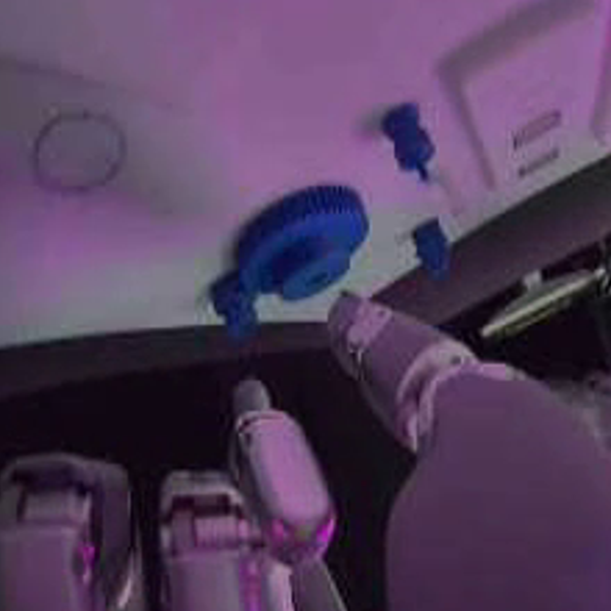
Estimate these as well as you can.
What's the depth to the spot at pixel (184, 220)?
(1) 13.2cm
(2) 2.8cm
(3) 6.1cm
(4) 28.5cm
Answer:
1
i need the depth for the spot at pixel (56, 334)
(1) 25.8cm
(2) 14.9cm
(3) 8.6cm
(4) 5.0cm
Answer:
2
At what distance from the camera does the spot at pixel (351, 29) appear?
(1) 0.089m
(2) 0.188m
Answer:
1
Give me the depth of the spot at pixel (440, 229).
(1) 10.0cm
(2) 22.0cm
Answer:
2
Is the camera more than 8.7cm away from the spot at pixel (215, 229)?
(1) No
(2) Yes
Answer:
2
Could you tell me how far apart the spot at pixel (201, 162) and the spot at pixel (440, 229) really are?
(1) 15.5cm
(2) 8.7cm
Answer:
1
